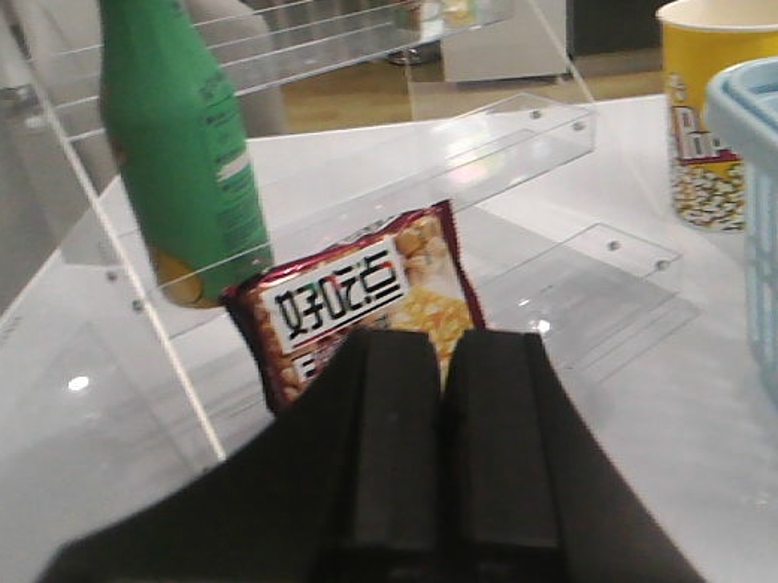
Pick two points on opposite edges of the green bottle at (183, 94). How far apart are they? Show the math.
Real size ≈ 6.1 cm
Endpoints: (104, 119), (228, 80)
Size in the image = √((228 − 104)² + (119 − 80)²) = 130 px
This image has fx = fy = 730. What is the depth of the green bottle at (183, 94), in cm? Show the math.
Depth = focal length × real size / size in the image = 730 × 6.1 / 130 = 34.3 cm
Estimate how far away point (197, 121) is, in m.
0.36
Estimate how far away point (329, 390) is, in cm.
9.4
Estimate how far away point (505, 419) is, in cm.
8.9
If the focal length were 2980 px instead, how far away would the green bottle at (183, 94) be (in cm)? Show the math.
Depth = focal length × real size / size in the image = 2980 × 6.1 / 130 = 139.8 cm
